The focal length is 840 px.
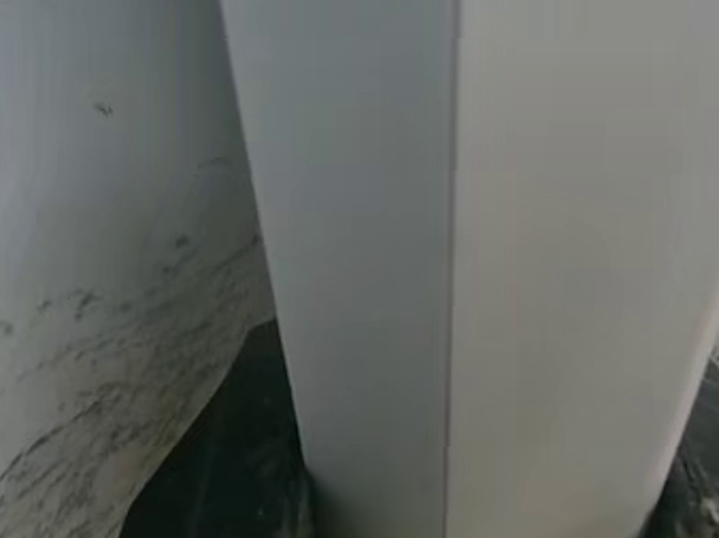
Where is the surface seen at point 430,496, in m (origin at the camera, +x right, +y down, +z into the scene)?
(0.005, 0.017, 0.061)

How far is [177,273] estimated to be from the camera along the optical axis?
8.5 cm

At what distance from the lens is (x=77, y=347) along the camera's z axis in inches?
2.98

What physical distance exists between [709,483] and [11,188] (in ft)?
0.190

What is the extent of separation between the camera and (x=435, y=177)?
48mm

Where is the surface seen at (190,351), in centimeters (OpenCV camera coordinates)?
(-1.8, 0.9, 9.1)

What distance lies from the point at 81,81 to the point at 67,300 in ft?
0.062

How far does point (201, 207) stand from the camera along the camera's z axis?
0.086 m

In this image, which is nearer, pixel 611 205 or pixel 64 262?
pixel 611 205

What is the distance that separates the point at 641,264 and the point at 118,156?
0.046 metres

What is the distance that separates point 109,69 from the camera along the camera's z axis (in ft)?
0.231

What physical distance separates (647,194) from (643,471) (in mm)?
23

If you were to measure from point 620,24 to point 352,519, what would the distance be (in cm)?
4.3

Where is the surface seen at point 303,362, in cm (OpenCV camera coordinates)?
(-0.4, 0.7, 5.9)

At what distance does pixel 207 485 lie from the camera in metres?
0.066

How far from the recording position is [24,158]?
0.067 meters

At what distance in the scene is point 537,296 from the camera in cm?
5.2

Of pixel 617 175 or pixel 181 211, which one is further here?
pixel 181 211

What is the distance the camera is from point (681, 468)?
0.064m
